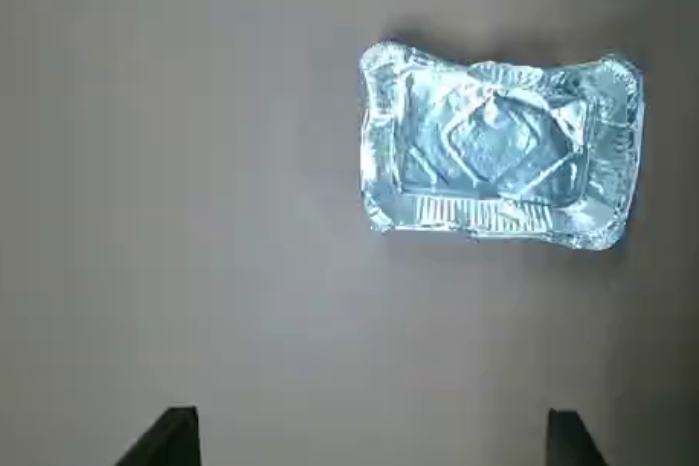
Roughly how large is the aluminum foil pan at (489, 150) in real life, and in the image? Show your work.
Actual span ≈ 22.7 cm
Opposite edges: (362, 137), (638, 154)
Span in the image = √((638 - 362)² + (154 - 137)²) = 277 px
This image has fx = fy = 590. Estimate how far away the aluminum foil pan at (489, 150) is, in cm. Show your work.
Depth = focal length × actual span / span in the image = 590 × 22.7 / 277 = 48.4 cm
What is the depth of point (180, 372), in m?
0.611
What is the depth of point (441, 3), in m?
0.499
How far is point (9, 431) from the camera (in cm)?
64.7
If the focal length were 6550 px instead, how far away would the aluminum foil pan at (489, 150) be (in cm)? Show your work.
Depth = focal length × actual span / span in the image = 6550 × 22.7 / 277 = 536.8 cm
